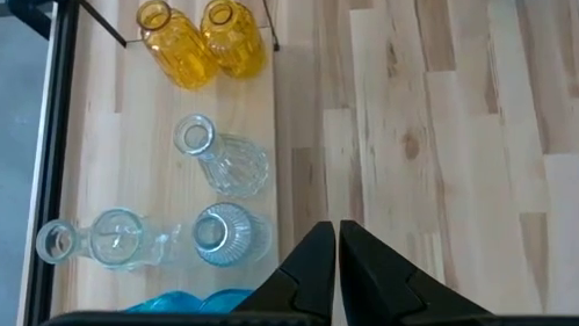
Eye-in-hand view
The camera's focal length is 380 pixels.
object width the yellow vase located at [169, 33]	5.3 centimetres
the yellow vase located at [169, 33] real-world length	11.1 centimetres
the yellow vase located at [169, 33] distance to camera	37.9 centimetres
